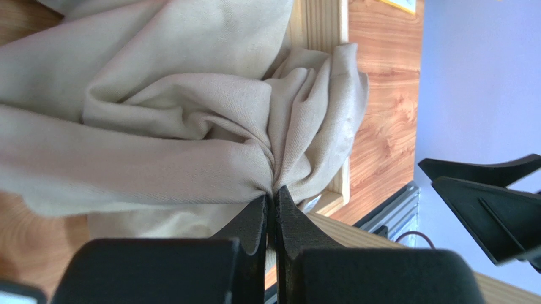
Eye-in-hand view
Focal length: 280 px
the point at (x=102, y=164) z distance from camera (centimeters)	14.3
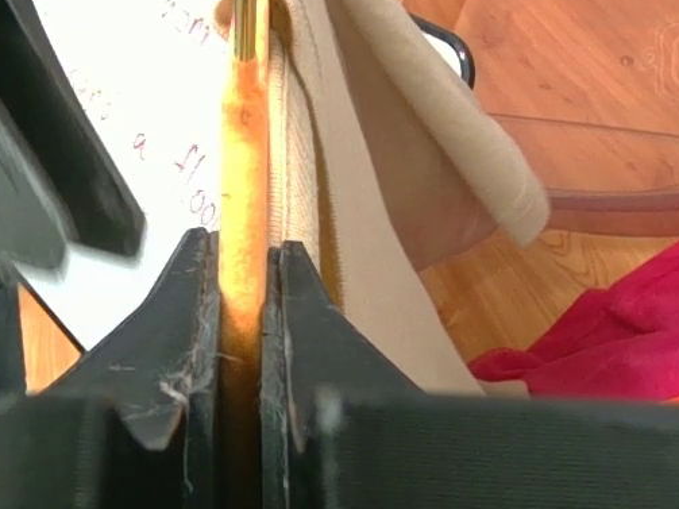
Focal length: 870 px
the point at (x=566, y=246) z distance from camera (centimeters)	58.6
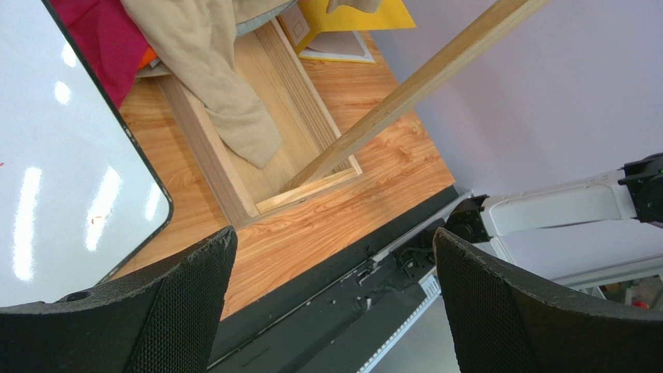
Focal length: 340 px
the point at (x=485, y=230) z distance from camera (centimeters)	55.6
